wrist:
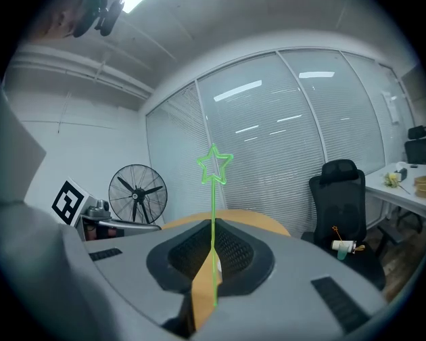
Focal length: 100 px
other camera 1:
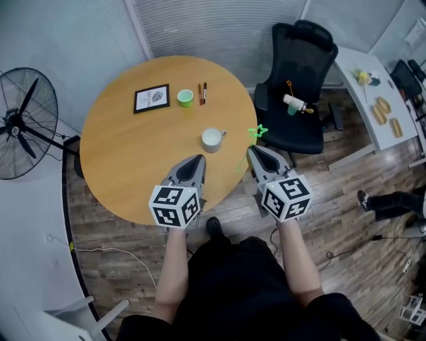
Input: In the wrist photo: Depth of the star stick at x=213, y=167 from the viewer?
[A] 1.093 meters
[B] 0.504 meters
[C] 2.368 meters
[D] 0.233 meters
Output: A
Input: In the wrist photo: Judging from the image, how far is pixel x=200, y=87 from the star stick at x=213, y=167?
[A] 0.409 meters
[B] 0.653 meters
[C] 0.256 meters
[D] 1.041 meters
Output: D
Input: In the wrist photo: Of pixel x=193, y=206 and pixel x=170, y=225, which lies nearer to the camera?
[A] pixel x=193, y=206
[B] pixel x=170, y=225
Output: B
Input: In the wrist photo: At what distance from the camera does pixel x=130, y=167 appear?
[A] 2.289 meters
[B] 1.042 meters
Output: B
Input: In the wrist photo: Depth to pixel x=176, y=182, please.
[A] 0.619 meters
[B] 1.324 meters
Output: B
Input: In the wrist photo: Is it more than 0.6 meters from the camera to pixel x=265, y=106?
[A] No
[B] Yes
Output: B
